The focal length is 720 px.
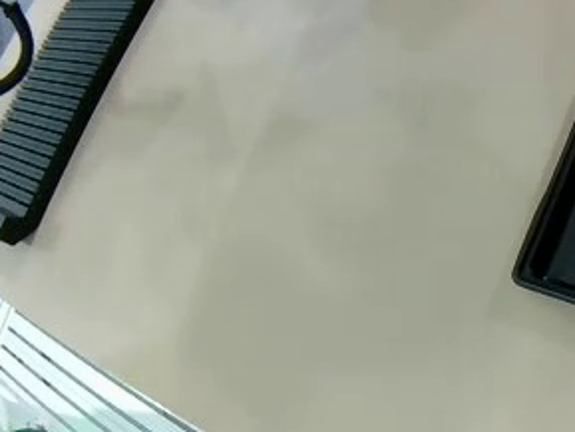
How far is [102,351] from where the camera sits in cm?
70.1

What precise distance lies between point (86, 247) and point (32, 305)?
0.337 ft

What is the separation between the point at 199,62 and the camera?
2.567 feet

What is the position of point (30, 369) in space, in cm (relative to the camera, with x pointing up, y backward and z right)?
(-21.8, -99.7, -38.3)

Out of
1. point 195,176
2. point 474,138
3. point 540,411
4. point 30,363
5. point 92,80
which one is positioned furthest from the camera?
point 30,363

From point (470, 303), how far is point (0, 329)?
826 mm

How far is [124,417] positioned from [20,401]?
22.9 centimetres

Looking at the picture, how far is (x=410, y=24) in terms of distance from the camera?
2.078 feet

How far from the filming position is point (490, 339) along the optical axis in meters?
0.485

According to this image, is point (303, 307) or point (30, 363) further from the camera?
point (30, 363)

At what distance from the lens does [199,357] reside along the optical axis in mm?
626

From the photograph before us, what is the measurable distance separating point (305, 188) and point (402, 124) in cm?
10.2

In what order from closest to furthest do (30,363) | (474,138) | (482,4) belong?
(474,138), (482,4), (30,363)

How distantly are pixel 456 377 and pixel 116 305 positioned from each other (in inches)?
14.58

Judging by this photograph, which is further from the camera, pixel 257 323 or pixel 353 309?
pixel 257 323

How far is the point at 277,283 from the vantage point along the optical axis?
23.92 inches

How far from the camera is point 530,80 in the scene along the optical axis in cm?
54.3

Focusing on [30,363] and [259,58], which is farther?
[30,363]

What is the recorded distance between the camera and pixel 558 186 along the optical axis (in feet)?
1.546

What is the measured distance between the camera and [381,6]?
66.2 cm

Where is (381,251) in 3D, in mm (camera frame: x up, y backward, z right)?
(-28, -562, 74)

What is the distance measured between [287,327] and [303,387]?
5.4 centimetres

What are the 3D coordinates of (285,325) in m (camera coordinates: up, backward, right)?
(-0.090, -0.588, -0.003)
